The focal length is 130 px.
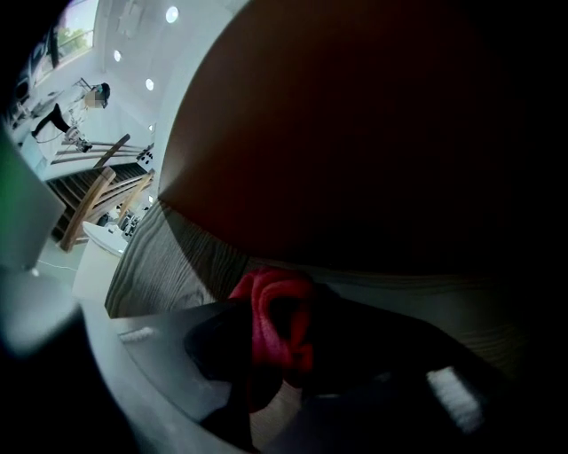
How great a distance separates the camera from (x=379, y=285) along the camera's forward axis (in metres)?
0.08

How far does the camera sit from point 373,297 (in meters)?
0.08

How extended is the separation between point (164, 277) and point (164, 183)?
0.09m

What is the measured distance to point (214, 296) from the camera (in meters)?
0.14

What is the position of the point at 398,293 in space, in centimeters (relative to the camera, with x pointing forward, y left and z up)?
(7.2, -7.9, -4.7)

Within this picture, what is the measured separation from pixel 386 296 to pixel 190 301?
0.18 metres

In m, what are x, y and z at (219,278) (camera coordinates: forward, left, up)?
(0.150, 0.080, -0.064)

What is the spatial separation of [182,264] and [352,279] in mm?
163

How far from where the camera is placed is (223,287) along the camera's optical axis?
0.500 feet

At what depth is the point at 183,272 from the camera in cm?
11.8

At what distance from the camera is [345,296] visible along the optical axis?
0.305ft

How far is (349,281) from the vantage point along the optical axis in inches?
3.82

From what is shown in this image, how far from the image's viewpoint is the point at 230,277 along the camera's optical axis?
0.16 metres

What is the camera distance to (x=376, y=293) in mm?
81

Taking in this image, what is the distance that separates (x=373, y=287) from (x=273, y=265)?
103 mm

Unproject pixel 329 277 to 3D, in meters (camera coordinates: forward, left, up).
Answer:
(0.108, -0.039, -0.044)

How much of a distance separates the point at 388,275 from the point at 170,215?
20.0cm

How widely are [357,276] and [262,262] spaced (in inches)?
4.30
